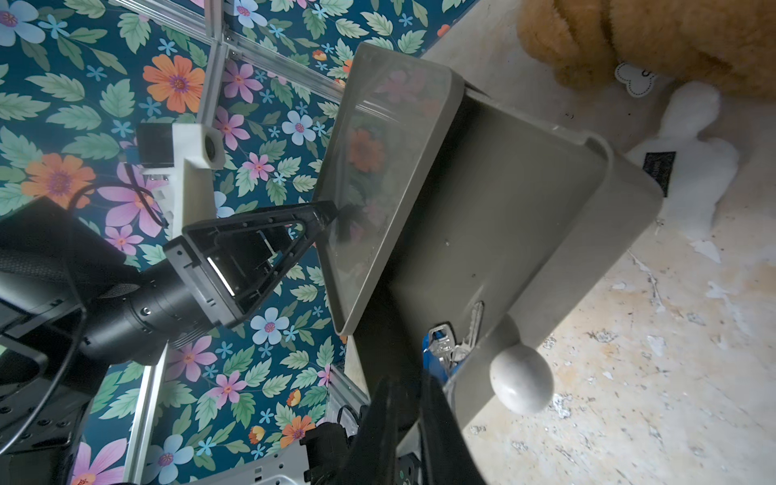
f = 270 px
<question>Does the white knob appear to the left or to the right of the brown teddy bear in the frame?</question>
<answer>Left</answer>
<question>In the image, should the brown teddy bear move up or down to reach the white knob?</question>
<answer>Down</answer>
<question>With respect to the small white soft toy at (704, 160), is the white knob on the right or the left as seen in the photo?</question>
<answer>Left</answer>
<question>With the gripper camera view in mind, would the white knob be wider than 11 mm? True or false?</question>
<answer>True</answer>
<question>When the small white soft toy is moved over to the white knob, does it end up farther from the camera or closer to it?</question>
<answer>Closer</answer>
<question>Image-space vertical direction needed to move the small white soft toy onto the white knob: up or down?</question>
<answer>Down</answer>
